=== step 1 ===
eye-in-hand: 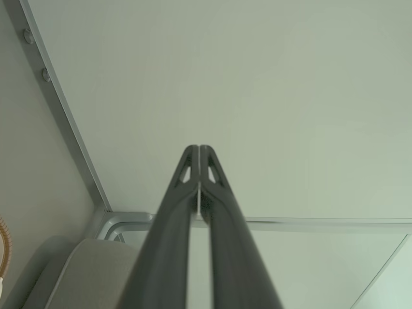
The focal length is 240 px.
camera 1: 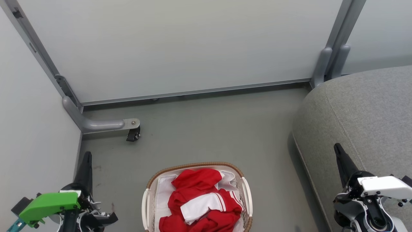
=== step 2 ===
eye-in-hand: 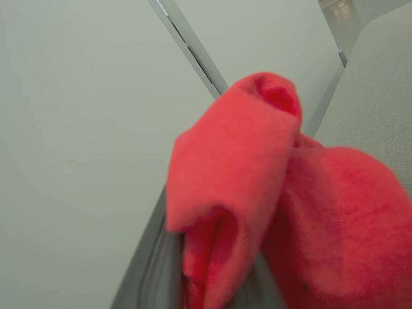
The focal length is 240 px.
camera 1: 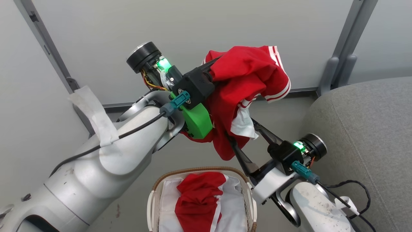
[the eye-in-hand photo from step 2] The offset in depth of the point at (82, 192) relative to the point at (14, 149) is 8.5 centimetres.
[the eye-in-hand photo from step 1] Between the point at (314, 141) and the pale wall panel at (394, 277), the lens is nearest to the point at (314, 141).
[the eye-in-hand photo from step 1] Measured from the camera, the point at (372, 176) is 71.0 centimetres away.
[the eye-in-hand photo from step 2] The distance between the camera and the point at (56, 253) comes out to 46.3 centimetres.
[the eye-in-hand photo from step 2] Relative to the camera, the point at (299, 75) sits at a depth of 106.3 centimetres.
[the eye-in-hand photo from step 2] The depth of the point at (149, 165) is 60.3 centimetres.
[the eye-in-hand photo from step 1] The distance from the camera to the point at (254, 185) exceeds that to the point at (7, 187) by 25.5 centimetres.
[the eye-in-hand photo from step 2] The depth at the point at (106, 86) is 52.7 centimetres.
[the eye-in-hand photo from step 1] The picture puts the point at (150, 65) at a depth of 56.2 centimetres.
